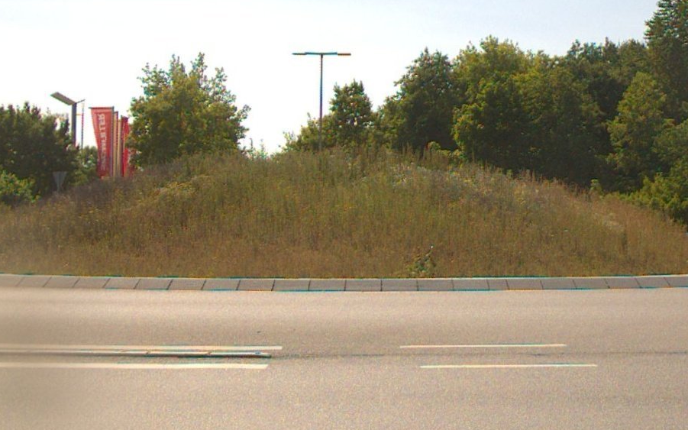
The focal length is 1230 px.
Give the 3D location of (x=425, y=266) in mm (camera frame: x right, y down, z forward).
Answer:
(1381, 835, 20802)

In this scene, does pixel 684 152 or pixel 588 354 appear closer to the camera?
pixel 588 354

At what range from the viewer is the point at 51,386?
9.40 metres

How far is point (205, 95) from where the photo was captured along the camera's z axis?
261ft

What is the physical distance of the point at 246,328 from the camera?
12903 mm

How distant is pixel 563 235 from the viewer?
24.3 m

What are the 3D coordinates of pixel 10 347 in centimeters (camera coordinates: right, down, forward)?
(-303, 115, 1170)

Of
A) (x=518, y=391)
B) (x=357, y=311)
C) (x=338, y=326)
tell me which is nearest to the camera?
(x=518, y=391)

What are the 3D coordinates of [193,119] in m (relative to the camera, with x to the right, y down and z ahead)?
(-9.33, -5.73, 78.34)

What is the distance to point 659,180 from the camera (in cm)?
5660

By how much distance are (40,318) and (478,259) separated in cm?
1006

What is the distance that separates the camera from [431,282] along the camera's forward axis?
58.3 ft

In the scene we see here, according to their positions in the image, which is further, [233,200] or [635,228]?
[233,200]

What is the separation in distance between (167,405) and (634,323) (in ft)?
21.1

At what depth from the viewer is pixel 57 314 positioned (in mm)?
14697

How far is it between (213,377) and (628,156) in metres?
57.6

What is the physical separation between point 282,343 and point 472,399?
11.6ft

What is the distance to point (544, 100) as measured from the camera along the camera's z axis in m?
70.4

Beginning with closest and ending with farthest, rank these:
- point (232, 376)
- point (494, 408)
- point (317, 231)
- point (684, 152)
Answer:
point (494, 408) < point (232, 376) < point (317, 231) < point (684, 152)

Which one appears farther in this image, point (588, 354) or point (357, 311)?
point (357, 311)

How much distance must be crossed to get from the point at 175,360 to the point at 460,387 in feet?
9.09

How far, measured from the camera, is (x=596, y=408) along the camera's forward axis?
26.6ft

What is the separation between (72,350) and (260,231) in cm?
1351
